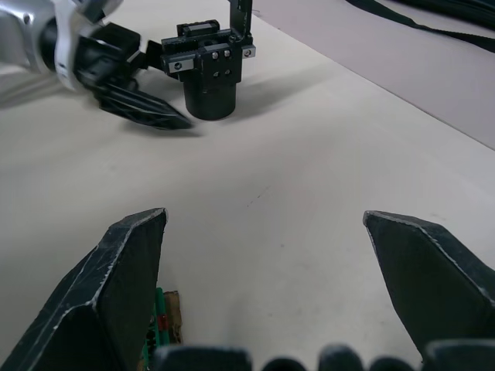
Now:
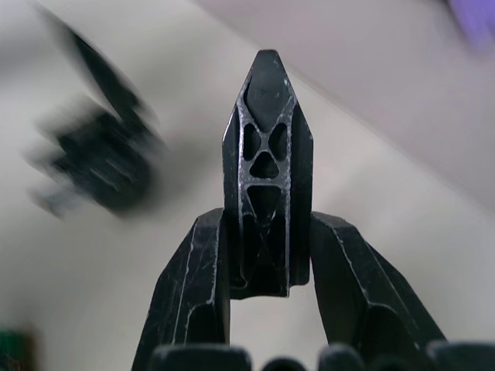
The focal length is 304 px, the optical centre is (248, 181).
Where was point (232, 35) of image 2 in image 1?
[340, 68]
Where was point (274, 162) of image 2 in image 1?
moved
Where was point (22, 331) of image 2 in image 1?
[168, 292]
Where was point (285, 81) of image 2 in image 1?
moved
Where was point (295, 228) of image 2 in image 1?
moved
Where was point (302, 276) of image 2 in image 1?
on the gripper
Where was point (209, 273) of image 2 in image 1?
on the gripper
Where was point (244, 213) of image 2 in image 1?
moved
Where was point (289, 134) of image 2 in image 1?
moved
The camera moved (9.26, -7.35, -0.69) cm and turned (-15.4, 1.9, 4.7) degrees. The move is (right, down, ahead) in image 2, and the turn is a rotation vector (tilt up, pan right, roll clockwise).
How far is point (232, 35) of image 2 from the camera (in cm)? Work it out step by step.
Match in image 1: (340, 68)
Lens distortion: small
Corrected for the turn = (340, 68) rotated by (15.4, -1.9, -4.7) degrees = (328, -45)
Parallax in x = 328 - 232 = 96 px
Pixels from centre = 328 - 248 = 80 px
Depth = (focal length * move right - pixels from centre * move ahead) / parallax = (304 * 9.26 - 80 * (-0.69)) / 96 = (2815.04 - (-55.2)) / 96 = 2870.24 / 96 = 29.9 cm
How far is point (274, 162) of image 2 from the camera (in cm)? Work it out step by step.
Match in image 1: it moved, so can't triangulate
Estimated depth ~ 8.5 cm
